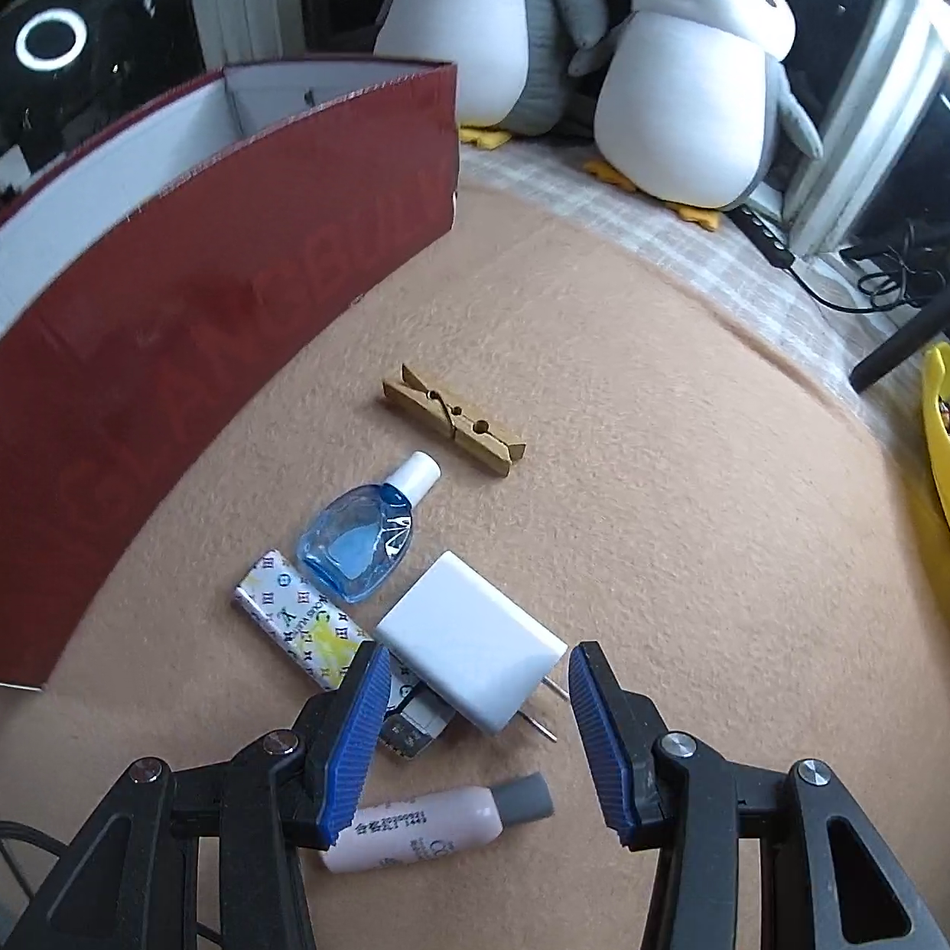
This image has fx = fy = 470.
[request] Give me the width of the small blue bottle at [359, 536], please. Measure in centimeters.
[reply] 2.9
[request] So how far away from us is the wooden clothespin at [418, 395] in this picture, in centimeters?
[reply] 17.0
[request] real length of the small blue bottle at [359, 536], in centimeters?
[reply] 5.6
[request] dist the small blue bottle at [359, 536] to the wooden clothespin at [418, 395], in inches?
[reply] 2.3
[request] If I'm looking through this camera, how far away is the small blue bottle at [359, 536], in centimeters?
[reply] 15.1
